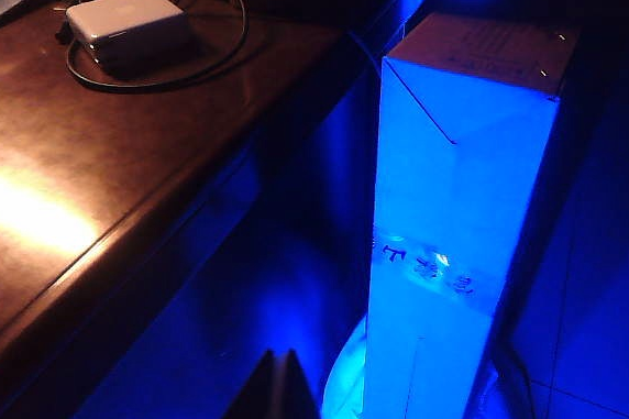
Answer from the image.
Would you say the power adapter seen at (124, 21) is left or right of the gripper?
Left
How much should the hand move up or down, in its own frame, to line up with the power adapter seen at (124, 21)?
3.1 cm down
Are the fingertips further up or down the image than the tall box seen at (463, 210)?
Down
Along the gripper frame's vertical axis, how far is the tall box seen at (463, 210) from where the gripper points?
14.3 cm down
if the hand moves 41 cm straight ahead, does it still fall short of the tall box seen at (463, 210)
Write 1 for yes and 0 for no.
0
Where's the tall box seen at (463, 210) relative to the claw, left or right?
Right
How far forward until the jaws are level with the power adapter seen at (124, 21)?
33.7 cm
